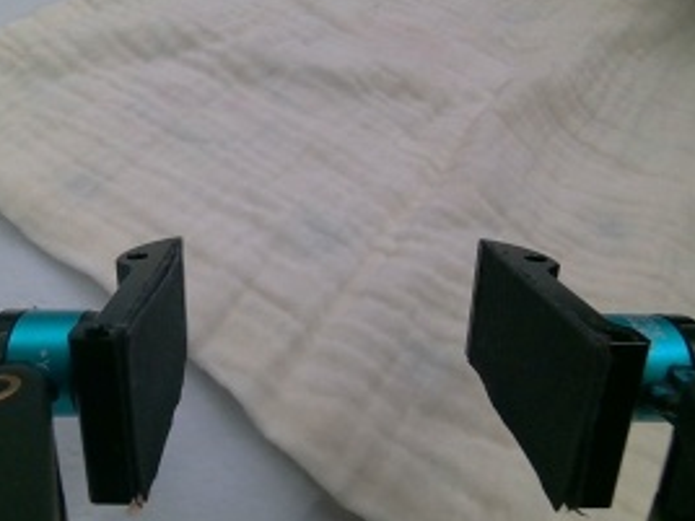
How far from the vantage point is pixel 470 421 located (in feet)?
0.490

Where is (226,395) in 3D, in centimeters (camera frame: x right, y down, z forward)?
(-3.0, 3.4, 13.9)

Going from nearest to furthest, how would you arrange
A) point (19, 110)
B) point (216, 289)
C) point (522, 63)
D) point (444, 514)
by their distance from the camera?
point (444, 514) < point (216, 289) < point (19, 110) < point (522, 63)

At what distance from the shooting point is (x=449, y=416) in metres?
0.149

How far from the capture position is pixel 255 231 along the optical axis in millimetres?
169

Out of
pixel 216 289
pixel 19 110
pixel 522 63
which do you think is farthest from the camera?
pixel 522 63

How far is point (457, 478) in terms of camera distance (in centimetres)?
14.0

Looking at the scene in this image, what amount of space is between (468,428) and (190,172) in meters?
0.112

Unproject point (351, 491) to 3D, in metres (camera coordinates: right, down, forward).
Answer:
(0.001, 0.054, 0.133)

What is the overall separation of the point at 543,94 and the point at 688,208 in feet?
0.220

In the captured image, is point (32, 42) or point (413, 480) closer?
point (413, 480)

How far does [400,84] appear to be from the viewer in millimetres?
222

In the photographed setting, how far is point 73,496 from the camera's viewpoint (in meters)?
0.118

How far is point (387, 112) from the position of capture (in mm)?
211

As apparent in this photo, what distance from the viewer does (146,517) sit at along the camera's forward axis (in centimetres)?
12.0

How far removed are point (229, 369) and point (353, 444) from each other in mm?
36

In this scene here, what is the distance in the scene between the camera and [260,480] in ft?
0.424

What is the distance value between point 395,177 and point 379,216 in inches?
0.73

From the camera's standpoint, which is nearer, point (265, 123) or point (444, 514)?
point (444, 514)

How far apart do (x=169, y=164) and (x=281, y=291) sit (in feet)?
0.192

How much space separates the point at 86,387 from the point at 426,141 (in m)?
0.162

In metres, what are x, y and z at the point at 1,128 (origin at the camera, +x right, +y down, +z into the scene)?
(-0.114, -0.044, 0.172)

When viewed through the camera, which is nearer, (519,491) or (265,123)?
(519,491)
